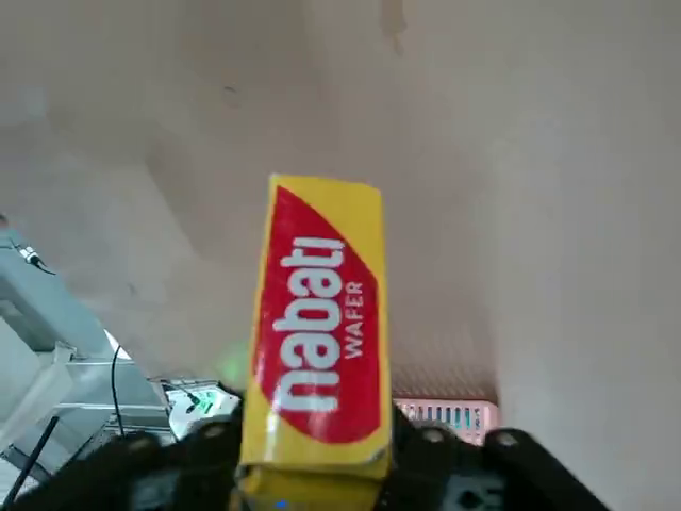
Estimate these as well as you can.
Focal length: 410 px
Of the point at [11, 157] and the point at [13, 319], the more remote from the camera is the point at [13, 319].
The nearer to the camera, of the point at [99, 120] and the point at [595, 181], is the point at [595, 181].
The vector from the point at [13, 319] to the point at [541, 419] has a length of 285 cm.
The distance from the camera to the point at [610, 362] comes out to 62 cm.
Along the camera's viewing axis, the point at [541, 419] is 74 cm out.
